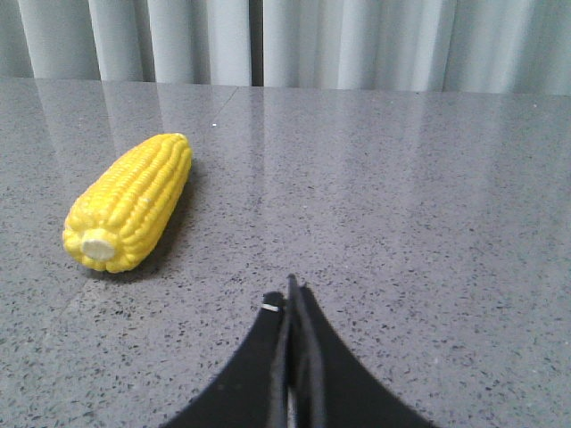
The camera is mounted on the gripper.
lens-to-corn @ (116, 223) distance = 0.23 metres
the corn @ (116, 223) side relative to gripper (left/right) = left
